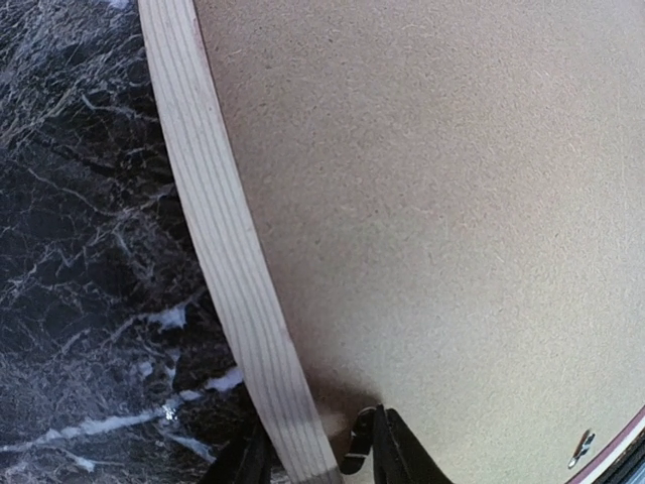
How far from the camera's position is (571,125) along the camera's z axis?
0.355 ft

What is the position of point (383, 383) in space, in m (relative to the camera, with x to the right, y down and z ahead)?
(0.021, 0.043, 0.098)

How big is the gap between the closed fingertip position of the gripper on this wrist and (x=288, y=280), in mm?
45

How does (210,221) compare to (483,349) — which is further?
(483,349)

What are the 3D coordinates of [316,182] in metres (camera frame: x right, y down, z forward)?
(0.001, -0.017, 0.093)

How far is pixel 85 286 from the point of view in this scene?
0.284ft

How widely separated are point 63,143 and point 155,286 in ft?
0.17

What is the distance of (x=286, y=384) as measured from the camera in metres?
0.09

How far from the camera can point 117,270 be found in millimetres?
89

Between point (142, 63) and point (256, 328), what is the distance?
3.32 inches

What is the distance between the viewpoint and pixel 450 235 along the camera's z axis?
10.0cm

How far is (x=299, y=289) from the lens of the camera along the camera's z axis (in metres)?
0.09

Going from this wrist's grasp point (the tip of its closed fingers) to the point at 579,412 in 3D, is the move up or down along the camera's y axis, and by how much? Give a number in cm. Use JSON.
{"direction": "down", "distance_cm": 2.7}

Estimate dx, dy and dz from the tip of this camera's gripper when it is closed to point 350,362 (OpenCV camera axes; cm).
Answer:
(0.8, -1.9, 0.4)

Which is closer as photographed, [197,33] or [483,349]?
[197,33]

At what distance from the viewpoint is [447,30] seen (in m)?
0.10

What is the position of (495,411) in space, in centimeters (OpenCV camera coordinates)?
(6.8, 6.3, 10.6)

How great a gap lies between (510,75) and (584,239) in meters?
0.07

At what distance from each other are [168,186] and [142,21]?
0.05 m

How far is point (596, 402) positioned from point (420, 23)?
0.19 metres

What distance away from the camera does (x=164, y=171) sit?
0.295 ft

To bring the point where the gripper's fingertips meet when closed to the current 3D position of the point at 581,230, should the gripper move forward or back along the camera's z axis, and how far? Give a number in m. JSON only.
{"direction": "forward", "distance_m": 0.018}

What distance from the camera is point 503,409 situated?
0.350 ft

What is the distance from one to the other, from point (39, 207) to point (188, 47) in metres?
0.07
